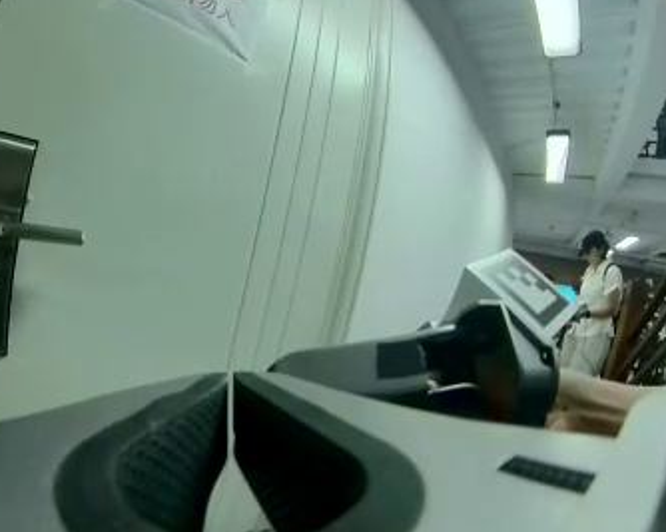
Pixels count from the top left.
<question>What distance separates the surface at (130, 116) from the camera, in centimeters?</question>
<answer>34.6 centimeters</answer>
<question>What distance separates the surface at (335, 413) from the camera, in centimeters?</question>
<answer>8.4 centimeters</answer>
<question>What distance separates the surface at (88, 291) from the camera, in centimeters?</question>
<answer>35.2 centimeters</answer>
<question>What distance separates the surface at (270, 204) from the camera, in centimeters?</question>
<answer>61.6 centimeters</answer>
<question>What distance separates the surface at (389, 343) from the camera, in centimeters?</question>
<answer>15.1 centimeters</answer>
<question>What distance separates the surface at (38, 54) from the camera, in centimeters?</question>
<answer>21.2 centimeters</answer>
